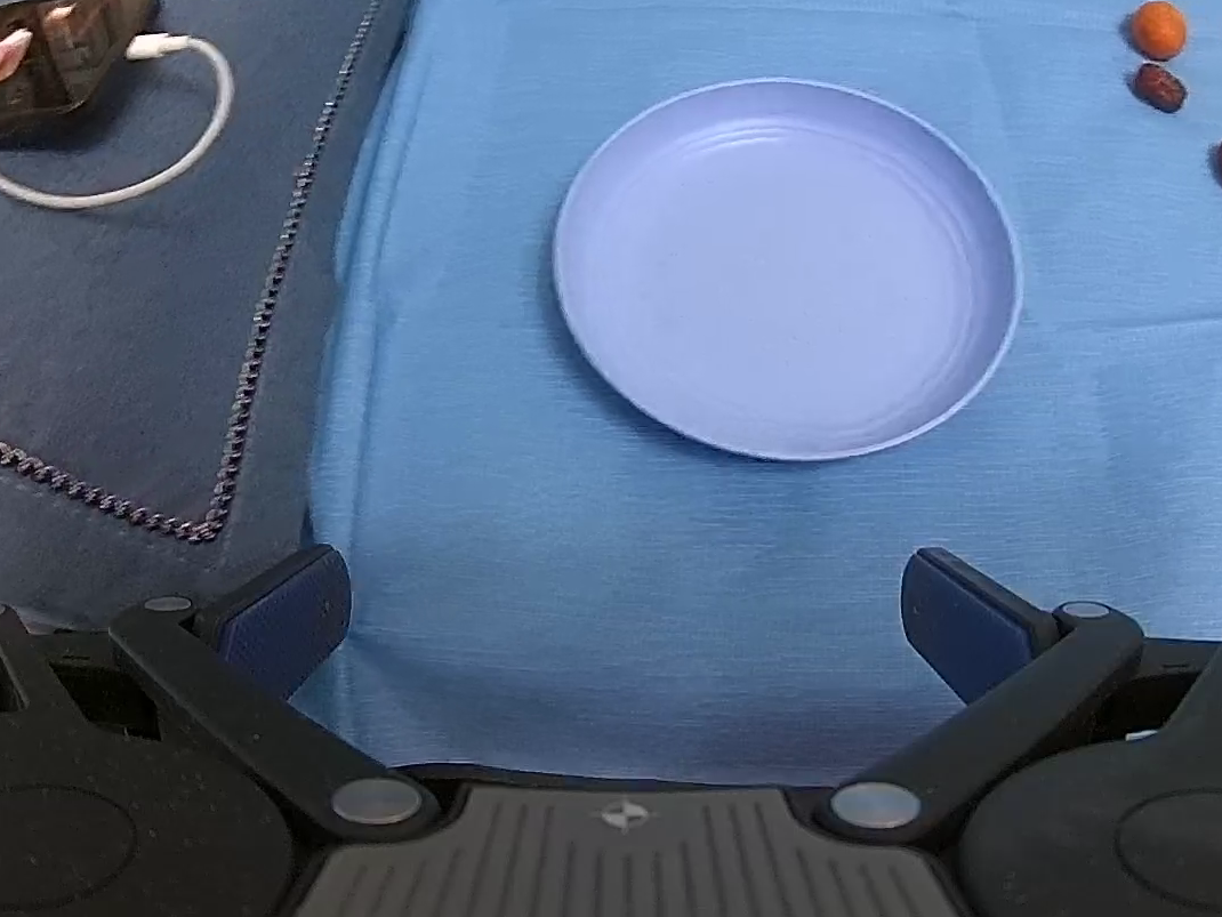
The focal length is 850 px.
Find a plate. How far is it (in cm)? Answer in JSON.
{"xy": [786, 268], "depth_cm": 36.6}
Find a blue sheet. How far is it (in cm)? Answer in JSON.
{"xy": [596, 593], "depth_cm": 30.6}
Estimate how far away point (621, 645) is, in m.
0.296
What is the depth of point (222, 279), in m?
0.300
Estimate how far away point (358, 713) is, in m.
0.282
